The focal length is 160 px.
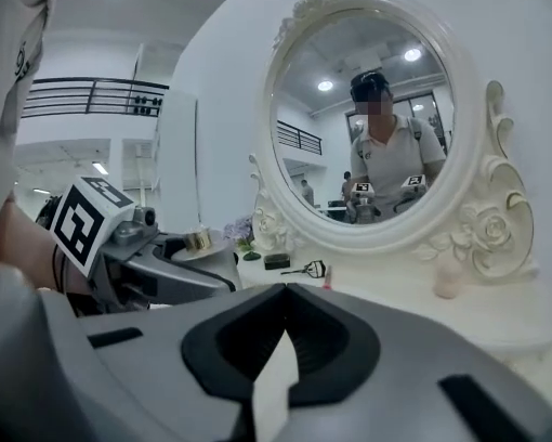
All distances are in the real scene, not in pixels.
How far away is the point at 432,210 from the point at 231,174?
652mm

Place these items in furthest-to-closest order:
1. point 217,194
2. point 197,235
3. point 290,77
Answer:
point 217,194 → point 290,77 → point 197,235

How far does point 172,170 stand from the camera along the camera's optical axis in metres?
0.877

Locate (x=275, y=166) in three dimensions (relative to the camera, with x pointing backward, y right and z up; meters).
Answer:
(-0.437, -0.002, 0.151)

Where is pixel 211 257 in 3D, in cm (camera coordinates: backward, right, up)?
(-16.1, -6.6, -3.8)

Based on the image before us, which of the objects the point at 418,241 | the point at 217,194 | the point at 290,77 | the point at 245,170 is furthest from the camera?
the point at 217,194

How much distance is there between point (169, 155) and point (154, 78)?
11.322ft

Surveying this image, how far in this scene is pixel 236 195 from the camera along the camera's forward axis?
25.12 inches

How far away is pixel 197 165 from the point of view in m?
0.935

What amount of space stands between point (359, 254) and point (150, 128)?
142.03 inches

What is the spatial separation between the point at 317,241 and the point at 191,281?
0.285 meters

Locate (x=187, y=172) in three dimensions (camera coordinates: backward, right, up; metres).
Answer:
(-0.933, -0.556, 0.293)

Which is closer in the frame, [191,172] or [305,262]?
[305,262]

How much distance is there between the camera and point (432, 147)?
192mm

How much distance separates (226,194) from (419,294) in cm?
70.6

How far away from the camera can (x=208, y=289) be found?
0.128 metres

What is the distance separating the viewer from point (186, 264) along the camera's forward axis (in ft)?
0.493

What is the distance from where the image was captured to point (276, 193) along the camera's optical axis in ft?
1.418

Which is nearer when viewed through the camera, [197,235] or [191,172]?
[197,235]

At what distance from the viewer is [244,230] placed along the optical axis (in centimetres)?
55.1

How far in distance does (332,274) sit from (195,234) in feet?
0.923

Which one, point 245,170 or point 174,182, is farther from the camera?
point 174,182

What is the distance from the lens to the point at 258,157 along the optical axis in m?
0.465
